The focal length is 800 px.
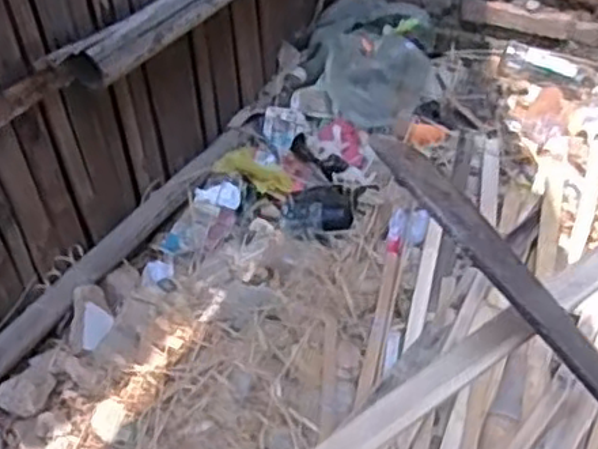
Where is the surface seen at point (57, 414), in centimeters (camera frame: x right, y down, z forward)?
(-30.9, 24.2, 99.5)

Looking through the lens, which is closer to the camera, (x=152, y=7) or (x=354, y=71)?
(x=152, y=7)

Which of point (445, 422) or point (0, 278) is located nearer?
point (445, 422)

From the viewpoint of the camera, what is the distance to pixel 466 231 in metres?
0.342

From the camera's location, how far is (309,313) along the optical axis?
1.125m

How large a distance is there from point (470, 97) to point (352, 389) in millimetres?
713

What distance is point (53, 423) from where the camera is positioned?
98.5 centimetres

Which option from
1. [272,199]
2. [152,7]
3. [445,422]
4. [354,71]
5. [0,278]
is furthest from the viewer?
[354,71]

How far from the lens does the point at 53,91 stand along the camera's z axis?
1.075 m

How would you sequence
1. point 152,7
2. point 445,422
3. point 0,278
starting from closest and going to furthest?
1. point 445,422
2. point 0,278
3. point 152,7

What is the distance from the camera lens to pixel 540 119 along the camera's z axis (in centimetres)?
144.0

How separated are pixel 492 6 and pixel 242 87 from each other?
50.2cm

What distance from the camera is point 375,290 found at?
116.0 cm

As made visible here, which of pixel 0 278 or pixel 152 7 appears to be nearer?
pixel 0 278

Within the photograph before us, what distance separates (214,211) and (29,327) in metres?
0.366

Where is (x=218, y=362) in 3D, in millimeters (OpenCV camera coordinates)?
(-110, 187, 1071)

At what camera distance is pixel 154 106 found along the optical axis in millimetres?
1272

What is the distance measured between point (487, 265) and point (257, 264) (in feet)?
2.932

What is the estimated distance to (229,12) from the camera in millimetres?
1400

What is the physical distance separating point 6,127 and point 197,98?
0.421 metres

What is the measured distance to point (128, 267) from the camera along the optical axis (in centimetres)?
120.7

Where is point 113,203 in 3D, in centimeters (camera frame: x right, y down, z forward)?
(-28.7, -3.1, 123.8)

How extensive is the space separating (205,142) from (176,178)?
112mm
